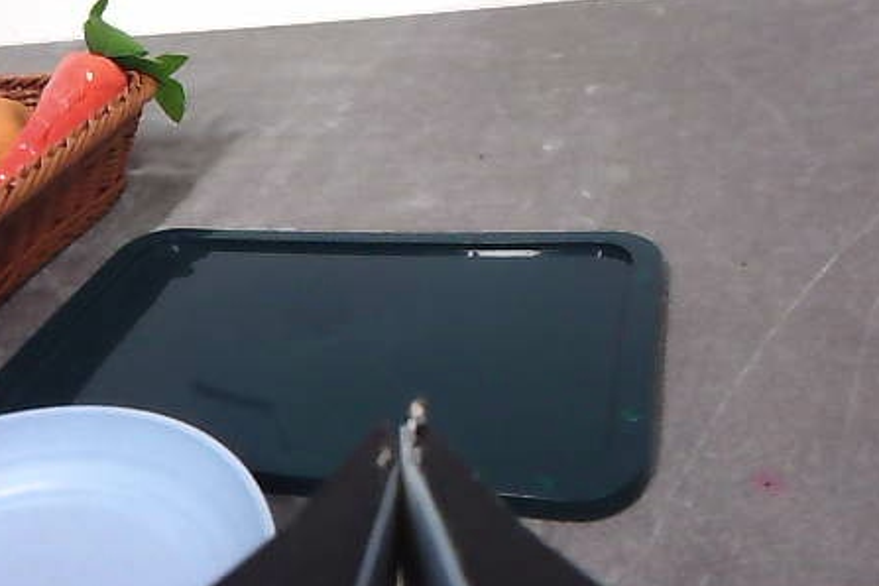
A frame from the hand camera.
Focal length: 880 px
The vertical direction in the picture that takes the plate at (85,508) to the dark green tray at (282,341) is up.
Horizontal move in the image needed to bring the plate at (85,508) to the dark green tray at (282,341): right.
